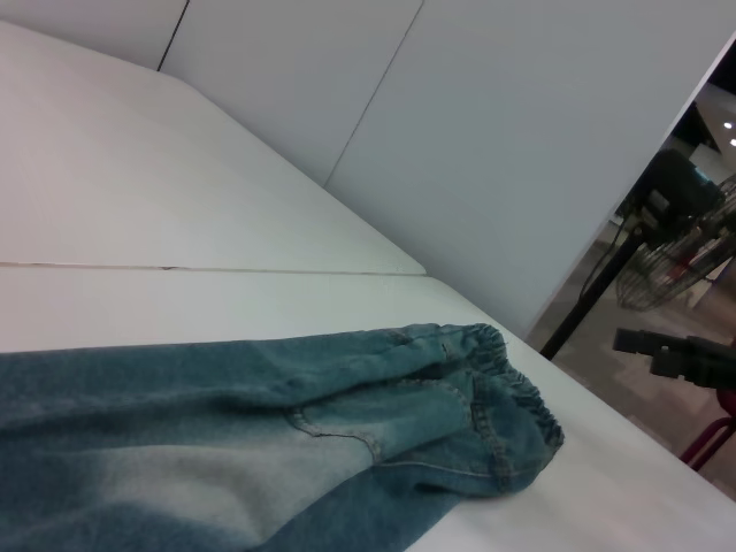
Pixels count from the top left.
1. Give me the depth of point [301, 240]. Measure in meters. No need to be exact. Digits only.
0.79
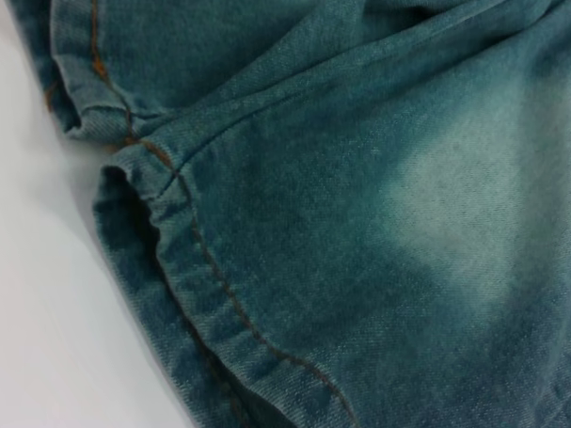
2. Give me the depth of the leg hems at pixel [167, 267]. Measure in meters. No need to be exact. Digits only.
0.18
